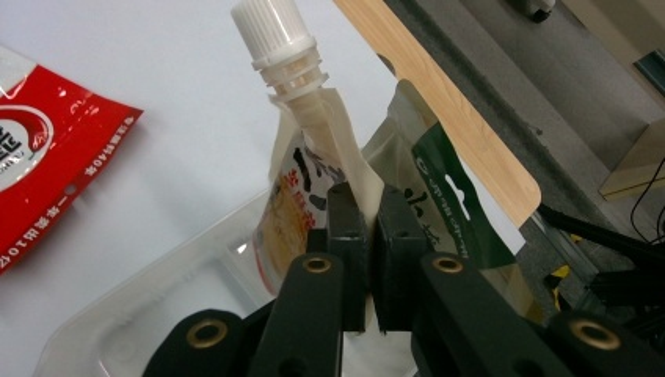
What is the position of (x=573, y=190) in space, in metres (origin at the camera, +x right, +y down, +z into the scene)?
(0.902, 0.011, 1.263)

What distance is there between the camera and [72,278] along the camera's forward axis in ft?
0.78

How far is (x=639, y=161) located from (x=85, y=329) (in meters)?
1.72

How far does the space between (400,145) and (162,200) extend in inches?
7.56

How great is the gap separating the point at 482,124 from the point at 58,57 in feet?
1.46

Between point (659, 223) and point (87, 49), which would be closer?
point (87, 49)

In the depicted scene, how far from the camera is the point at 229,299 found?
26.3 cm

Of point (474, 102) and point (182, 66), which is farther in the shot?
point (474, 102)

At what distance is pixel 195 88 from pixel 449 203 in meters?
0.25

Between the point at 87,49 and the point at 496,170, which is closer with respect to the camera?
the point at 87,49

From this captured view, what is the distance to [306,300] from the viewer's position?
0.06 meters

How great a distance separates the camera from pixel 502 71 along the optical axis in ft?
4.49

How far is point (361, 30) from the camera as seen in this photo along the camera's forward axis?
421mm

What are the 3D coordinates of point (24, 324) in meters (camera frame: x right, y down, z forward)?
(-0.202, 0.089, 0.222)

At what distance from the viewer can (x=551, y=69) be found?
145.4cm

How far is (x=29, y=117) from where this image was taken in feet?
0.86

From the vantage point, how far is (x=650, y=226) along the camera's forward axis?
124.5 centimetres
